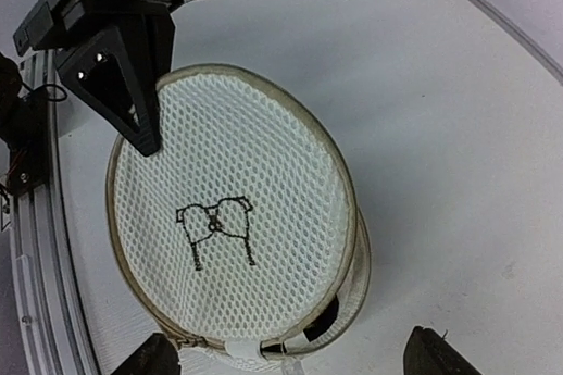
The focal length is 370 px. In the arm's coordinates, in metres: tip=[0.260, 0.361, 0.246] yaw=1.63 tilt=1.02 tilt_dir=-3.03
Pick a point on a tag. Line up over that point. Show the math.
Tag: pixel (292, 370)
Where the gripper would land: (317, 369)
Gap right in the image ≈ -0.023 m
Gap up in the image ≈ 0.000 m
Image right, in the arm's axes = (cos(yaw), sin(yaw)) = (cos(1.63), sin(1.63)) = (-0.059, 0.998)
Image up, in the arm's axes = (-sin(yaw), cos(yaw)) = (-0.998, -0.059)
Move = gap right × image right + gap up × image up = -0.023 × (-0.059, 0.998) + 0.000 × (-0.998, -0.059) = (0.001, -0.023) m
New position = tip + move = (0.260, 0.361) + (0.001, -0.023) = (0.261, 0.338) m
Length of the move = √(0.001² + (-0.023)²) = 0.023 m
Lined up before moving (within 0.02 m)? 0.023 ≥ 0.02, so no
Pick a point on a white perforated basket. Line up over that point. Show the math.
White perforated basket: pixel (239, 237)
Where the gripper would land: (317, 369)
Gap right in the image ≈ -0.034 m
Gap up in the image ≈ 0.064 m
Image right, in the arm's axes = (cos(yaw), sin(yaw)) = (cos(1.63), sin(1.63)) = (-0.059, 0.998)
Image up, in the arm's axes = (-sin(yaw), cos(yaw)) = (-0.998, -0.059)
Move = gap right × image right + gap up × image up = -0.034 × (-0.059, 0.998) + 0.064 × (-0.998, -0.059) = (-0.062, -0.038) m
New position = tip + move = (0.260, 0.361) + (-0.062, -0.038) = (0.198, 0.323) m
Length of the move = √((-0.062)² + (-0.038)²) = 0.073 m
Lined up before moving (within 0.02 m)? 0.073 ≥ 0.02, so no
